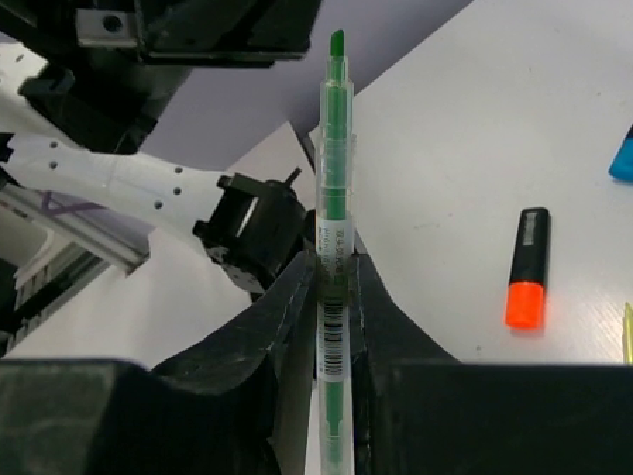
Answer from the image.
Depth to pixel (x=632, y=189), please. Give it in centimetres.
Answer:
Approx. 41.7 cm
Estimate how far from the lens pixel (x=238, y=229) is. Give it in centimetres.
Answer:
Approx. 46.2 cm
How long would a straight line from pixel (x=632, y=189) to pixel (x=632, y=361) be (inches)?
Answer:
Approx. 5.5 in
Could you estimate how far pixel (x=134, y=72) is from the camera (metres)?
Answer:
Approx. 0.270 m
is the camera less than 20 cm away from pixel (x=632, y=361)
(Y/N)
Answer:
N
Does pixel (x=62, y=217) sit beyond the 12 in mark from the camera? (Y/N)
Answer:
Y
